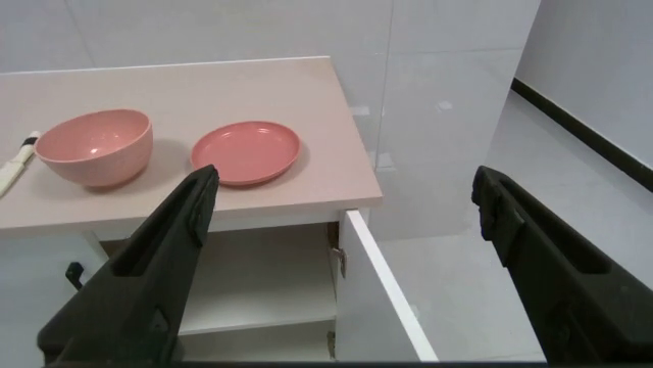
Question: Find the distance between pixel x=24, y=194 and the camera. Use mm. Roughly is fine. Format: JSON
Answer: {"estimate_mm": 482}

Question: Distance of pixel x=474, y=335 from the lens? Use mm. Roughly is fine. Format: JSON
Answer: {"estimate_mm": 1064}

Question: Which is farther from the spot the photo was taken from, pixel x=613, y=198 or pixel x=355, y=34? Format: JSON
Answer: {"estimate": "pixel x=613, y=198"}

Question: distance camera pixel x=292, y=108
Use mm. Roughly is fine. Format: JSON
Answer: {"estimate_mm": 663}

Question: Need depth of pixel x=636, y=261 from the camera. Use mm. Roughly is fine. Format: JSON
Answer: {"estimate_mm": 1269}

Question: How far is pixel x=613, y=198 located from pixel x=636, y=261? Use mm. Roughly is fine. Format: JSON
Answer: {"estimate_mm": 345}

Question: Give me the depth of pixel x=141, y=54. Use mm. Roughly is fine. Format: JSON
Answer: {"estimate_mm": 880}

